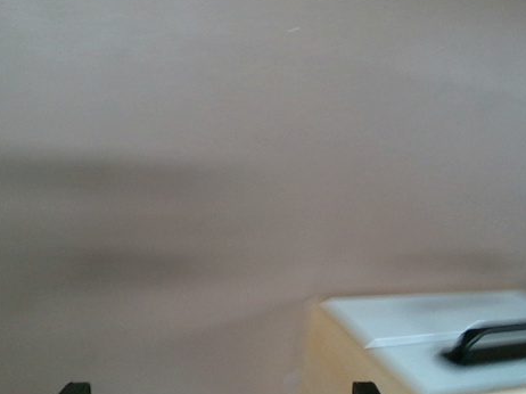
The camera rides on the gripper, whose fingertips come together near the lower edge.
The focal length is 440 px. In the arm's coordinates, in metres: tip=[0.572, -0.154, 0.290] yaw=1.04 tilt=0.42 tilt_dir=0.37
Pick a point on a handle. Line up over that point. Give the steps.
Handle: pixel (481, 351)
Going straight down, the gripper lands at: (139, 196)
Gap right in the picture ≈ 0.294 m
Gap up in the picture ≈ -0.151 m
Picture right, in the arm's axes = (cos(yaw), sin(yaw)) = (cos(1.04), sin(1.04)) = (0.506, 0.862)
Picture up, in the arm's axes = (-sin(yaw), cos(yaw)) = (-0.862, 0.506)
Move = gap right × picture right + gap up × picture up = 0.294 × (0.506, 0.862) + (-0.151) × (-0.862, 0.506) = (0.279, 0.177) m
Target = tip + move = (0.572, -0.154) + (0.279, 0.177) = (0.851, 0.023) m
Length of the move = √(0.279² + 0.177²) = 0.330 m
Already lined up (within 0.02 m)? 0.330 ≥ 0.02, so no
